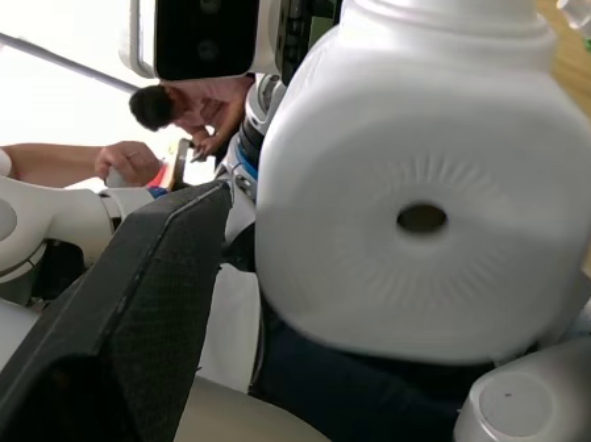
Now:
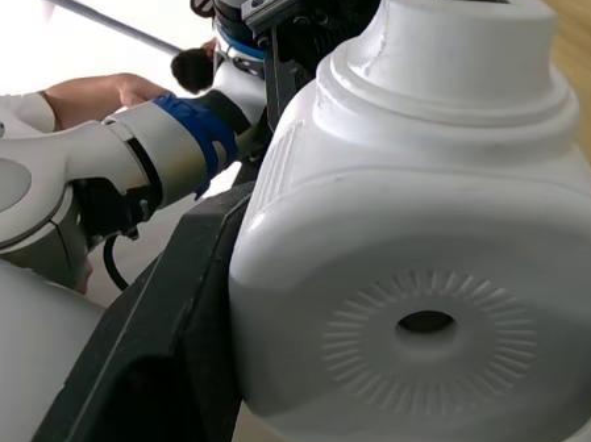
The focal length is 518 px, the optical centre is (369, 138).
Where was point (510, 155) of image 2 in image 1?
moved
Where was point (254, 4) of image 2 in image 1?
moved
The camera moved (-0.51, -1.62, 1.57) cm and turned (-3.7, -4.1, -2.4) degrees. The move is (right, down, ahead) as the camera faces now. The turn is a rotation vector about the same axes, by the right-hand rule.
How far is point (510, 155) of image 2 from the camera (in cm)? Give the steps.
In image 1: it moved, so can't triangulate
Depth ≈ 6.4 cm
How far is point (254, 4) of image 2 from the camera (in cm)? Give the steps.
In image 1: it moved, so can't triangulate
Depth ≈ 18.1 cm
